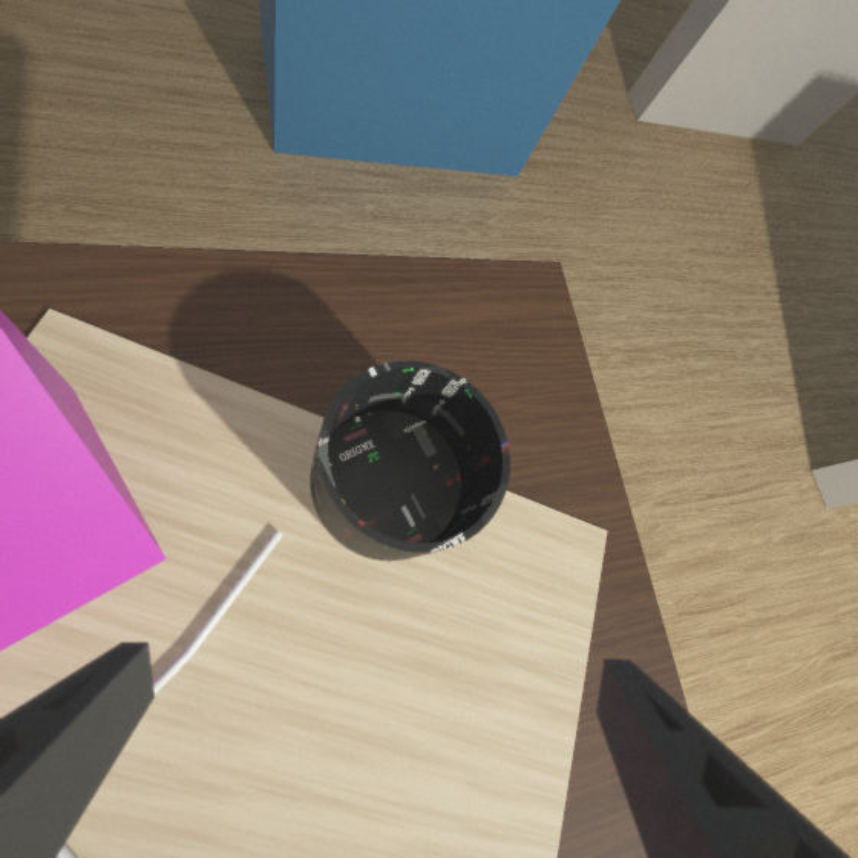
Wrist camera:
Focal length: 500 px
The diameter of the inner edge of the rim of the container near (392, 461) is 0.069 metres.
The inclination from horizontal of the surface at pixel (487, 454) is 89°.
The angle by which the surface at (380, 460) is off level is 0°.
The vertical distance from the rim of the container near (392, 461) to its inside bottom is 0.047 metres.
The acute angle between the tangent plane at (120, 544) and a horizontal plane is 48°.
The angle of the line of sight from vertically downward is 25°.
